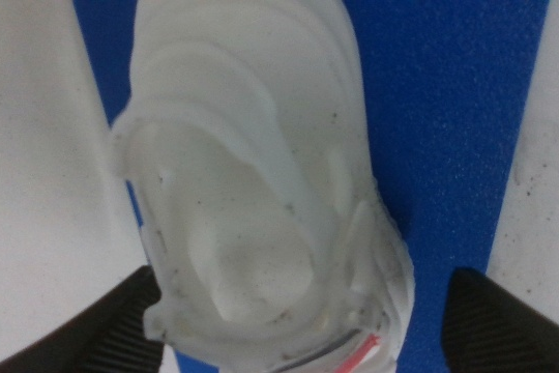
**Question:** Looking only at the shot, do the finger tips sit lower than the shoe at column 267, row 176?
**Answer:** yes

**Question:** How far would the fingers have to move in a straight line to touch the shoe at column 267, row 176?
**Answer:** 3.7 centimetres

